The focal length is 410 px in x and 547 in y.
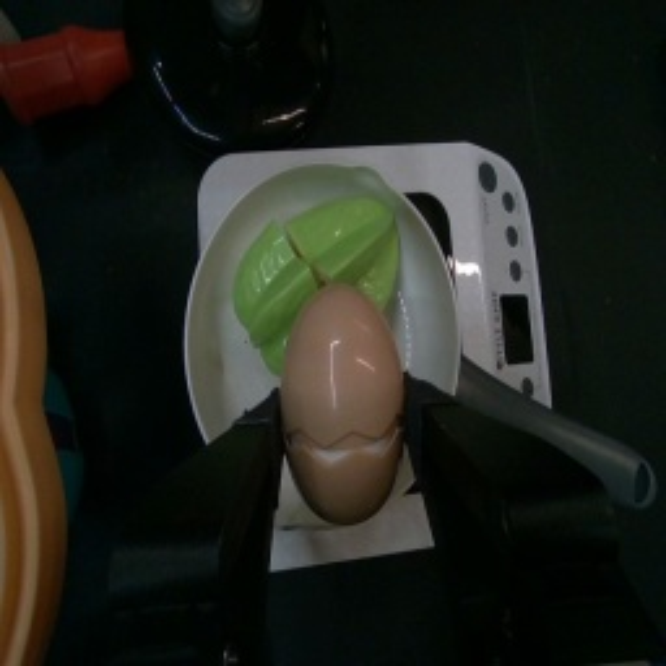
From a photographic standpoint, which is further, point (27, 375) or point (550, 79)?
point (550, 79)

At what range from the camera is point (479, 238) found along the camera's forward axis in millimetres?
224

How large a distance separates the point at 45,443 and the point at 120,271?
0.14 metres

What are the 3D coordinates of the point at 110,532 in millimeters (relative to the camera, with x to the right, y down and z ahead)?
(-122, 81, 221)

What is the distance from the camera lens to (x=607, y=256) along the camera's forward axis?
26.6 cm

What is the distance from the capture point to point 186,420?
0.752 feet

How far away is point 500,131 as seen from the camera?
0.870 ft

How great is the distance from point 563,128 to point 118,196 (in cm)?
28.4

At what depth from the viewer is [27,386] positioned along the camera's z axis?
0.344 ft

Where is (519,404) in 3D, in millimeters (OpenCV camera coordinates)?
(83, 23, 182)

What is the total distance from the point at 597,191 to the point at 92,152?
1.044 feet

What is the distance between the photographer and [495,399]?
0.18 metres

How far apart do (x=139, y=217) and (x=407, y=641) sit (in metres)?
0.24

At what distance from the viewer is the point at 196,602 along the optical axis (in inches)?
2.71

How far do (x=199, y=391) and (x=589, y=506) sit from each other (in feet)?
0.47

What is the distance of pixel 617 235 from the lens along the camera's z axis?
10.55 inches

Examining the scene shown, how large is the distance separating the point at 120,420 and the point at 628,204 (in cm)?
33.5

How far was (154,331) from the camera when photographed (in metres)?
0.23

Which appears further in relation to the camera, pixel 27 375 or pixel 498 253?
pixel 498 253

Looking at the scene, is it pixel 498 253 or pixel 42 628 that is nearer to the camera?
pixel 42 628

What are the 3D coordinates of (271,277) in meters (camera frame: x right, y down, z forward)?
(-0.025, -0.018, 0.166)
